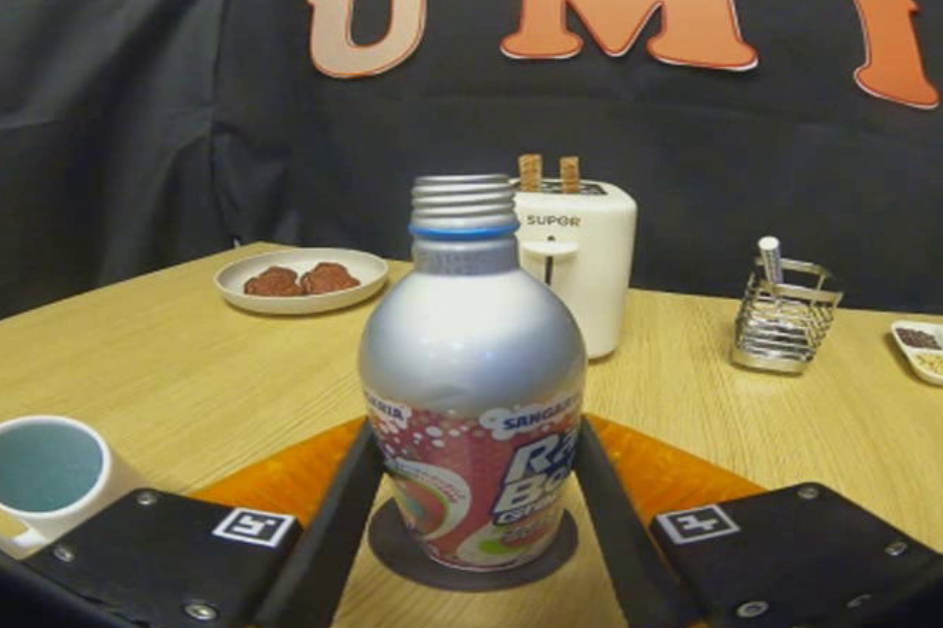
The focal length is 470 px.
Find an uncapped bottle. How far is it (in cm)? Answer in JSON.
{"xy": [472, 384], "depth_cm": 10.2}
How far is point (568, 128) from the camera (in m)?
0.64
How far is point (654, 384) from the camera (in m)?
0.38
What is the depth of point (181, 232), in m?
0.79
